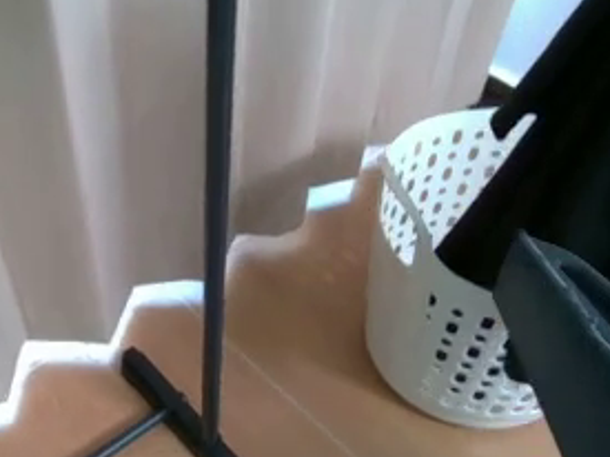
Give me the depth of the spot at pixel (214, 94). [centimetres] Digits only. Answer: 56.9
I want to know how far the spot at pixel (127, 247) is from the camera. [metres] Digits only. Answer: 1.070
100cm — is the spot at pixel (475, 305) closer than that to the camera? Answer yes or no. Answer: yes
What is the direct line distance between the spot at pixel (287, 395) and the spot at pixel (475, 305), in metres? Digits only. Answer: 0.359
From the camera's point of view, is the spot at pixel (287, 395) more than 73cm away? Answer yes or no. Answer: yes
